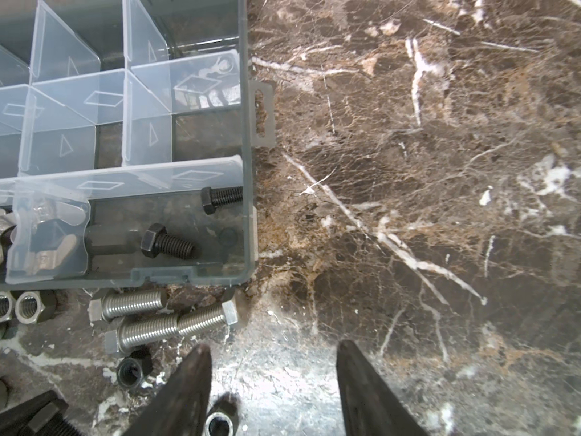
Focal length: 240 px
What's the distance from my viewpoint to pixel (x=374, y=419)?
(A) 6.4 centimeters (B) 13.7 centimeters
(A) 6.4 centimeters
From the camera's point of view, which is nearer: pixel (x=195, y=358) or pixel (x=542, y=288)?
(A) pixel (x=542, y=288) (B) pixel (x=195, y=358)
(B) pixel (x=195, y=358)
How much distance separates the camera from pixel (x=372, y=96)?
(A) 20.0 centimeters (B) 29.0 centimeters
(A) 20.0 centimeters
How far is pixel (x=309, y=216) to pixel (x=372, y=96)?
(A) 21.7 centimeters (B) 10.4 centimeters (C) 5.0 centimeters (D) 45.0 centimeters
(B) 10.4 centimeters
